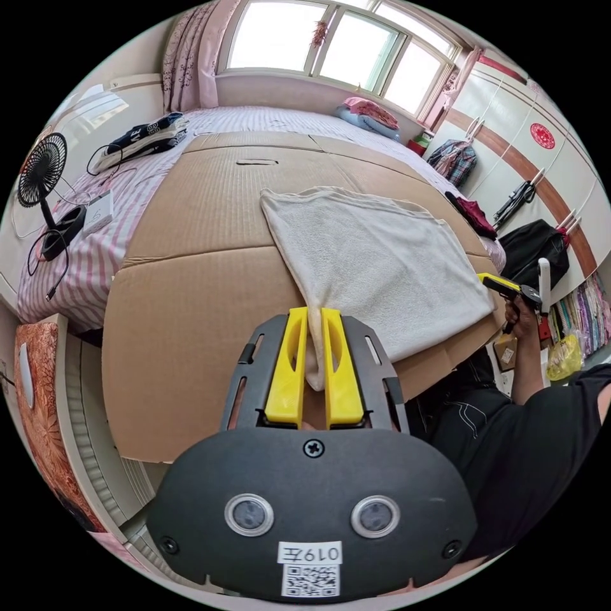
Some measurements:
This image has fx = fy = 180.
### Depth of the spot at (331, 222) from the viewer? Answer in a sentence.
The z-distance from the camera to the spot at (331, 222) is 37.8 cm.

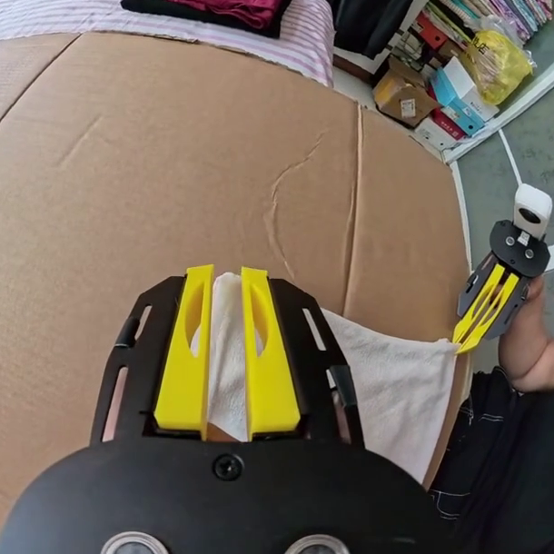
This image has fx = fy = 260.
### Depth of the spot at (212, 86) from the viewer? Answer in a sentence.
The z-distance from the camera to the spot at (212, 86) is 35.2 cm.

